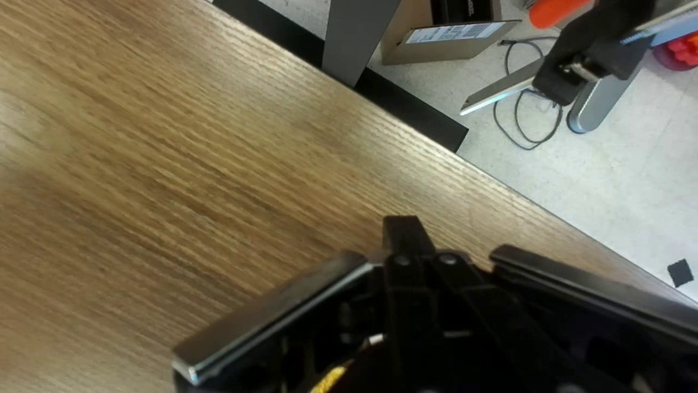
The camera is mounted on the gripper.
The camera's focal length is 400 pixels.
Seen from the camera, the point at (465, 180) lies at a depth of 19.1 cm.
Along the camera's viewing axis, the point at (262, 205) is 18.6 cm out.
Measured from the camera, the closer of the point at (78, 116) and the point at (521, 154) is the point at (78, 116).
